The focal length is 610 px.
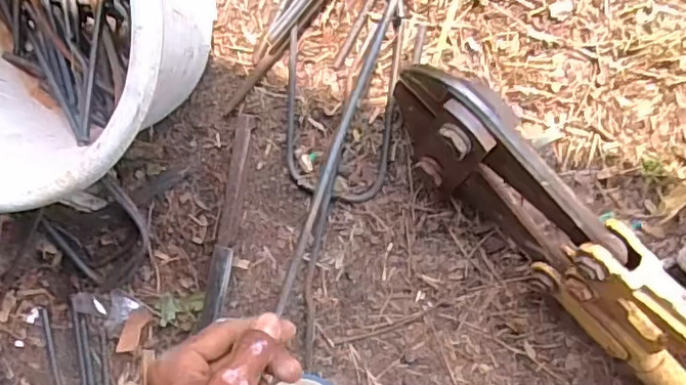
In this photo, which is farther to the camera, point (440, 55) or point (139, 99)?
point (440, 55)

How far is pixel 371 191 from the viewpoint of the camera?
0.537m

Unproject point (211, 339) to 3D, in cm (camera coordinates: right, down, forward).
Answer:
(-8.0, 8.9, 36.9)

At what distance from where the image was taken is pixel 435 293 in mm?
535

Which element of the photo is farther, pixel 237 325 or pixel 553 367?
pixel 553 367

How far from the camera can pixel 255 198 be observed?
555 mm

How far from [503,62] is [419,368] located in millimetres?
275

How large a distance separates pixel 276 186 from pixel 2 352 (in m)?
0.326

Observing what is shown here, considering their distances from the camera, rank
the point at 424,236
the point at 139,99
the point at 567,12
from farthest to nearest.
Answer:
the point at 424,236, the point at 567,12, the point at 139,99

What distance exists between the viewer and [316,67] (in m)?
0.529

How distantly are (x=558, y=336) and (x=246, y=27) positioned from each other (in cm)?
38.0

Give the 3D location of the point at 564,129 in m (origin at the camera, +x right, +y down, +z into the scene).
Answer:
(0.183, -0.052, 0.502)

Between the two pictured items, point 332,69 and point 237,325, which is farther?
point 332,69

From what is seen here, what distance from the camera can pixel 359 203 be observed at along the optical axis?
53.9 cm

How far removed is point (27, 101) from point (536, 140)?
1.432 ft

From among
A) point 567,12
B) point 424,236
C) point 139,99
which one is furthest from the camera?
point 424,236

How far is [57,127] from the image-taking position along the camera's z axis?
0.511 metres

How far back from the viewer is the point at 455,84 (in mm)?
423

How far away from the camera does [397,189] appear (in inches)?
20.99

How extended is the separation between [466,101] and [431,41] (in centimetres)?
11.0

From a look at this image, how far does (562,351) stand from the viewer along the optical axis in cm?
52.4

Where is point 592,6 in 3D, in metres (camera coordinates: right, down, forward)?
(0.197, -0.147, 0.480)
